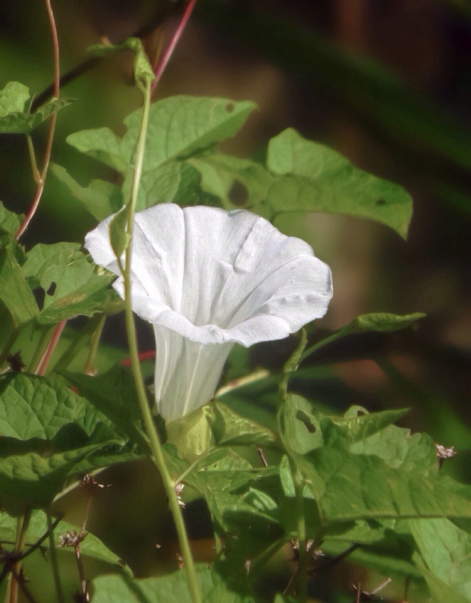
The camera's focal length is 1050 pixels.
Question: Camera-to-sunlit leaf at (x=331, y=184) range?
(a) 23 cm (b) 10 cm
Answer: (a) 23 cm

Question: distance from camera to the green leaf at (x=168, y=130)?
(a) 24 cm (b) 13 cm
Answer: (a) 24 cm

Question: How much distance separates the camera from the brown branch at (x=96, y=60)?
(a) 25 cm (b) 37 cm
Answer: (a) 25 cm

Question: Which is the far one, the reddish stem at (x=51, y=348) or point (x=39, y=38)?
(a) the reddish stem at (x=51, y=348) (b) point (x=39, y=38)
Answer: (b) point (x=39, y=38)

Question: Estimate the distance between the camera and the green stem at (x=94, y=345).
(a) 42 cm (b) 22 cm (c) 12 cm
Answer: (b) 22 cm

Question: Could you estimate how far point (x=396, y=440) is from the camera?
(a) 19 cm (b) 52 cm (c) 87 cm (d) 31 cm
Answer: (a) 19 cm

